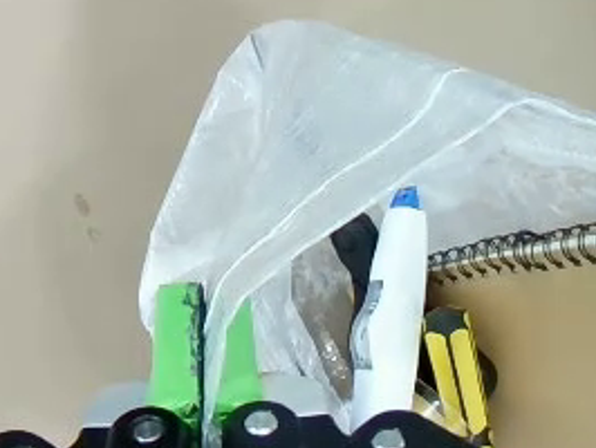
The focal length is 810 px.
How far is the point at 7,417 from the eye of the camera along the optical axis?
0.347 meters

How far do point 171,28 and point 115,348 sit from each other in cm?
15.1

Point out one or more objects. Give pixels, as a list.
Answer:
- yellow-black screwdriver [458,370]
- white marker [384,287]

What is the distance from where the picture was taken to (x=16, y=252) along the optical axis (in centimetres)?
34.9

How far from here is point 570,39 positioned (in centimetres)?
42.1

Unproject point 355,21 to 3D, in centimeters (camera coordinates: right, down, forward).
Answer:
(2.9, -9.9, 39.0)

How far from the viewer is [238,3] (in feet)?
1.235

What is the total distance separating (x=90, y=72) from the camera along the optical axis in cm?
35.9

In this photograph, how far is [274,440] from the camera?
0.108 meters

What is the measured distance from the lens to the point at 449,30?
1.321 ft

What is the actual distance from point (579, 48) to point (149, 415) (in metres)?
0.377

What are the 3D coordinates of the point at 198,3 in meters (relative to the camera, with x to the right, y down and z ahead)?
(-0.047, -0.104, 0.372)

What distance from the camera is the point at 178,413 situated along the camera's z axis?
11.7 cm

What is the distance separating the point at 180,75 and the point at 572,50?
0.214 metres
